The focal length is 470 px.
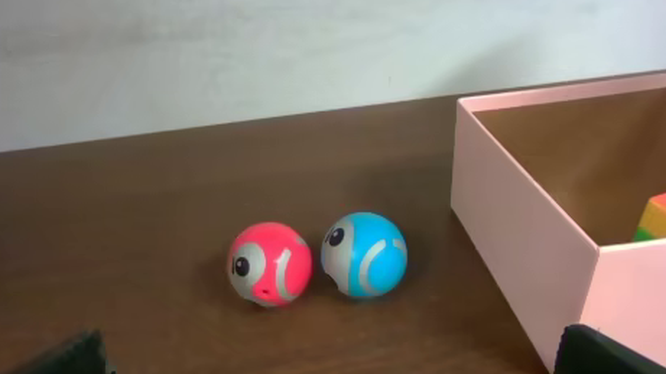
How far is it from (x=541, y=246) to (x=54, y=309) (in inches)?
13.55

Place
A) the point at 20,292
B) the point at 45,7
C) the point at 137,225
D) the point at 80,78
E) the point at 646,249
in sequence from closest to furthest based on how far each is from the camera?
the point at 646,249 → the point at 20,292 → the point at 137,225 → the point at 45,7 → the point at 80,78

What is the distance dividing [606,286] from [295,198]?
28.9cm

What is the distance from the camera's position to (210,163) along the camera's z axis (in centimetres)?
53.0

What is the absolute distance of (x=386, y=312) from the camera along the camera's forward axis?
0.323 m

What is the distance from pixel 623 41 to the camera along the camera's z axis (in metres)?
0.624

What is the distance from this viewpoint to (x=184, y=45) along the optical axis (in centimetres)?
56.5

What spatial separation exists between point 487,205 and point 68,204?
410 mm

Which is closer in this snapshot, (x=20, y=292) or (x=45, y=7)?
(x=20, y=292)

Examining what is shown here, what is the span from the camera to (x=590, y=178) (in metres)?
0.417

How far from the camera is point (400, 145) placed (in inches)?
20.83

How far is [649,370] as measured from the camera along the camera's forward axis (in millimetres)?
71

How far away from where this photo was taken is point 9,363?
31.2cm

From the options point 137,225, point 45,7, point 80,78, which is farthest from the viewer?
point 80,78

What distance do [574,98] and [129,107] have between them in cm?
50.5

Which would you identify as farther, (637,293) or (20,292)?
(20,292)

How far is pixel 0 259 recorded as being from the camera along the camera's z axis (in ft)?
1.347

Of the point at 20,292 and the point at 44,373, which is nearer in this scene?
the point at 44,373

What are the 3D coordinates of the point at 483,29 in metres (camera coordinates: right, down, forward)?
(0.192, -0.201, 0.595)

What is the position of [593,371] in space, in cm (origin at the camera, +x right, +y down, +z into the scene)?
(4.6, 3.3, 8.2)

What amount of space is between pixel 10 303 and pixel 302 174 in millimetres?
275

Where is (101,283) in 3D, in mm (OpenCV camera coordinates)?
(-184, 77, 373)

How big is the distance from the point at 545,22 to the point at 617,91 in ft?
0.872
